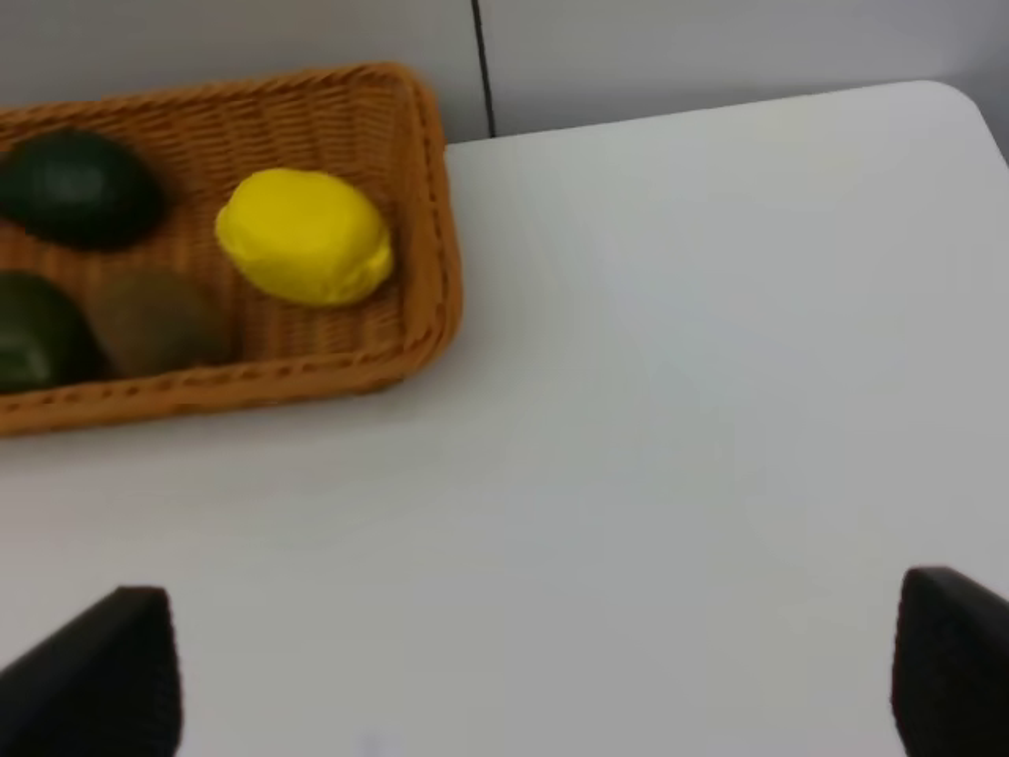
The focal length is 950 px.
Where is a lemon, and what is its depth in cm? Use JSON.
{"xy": [308, 237], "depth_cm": 44.1}
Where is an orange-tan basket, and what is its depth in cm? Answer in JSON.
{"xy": [434, 237], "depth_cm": 44.4}
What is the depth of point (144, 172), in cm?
49.7
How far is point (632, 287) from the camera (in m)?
0.504
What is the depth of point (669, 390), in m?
0.469
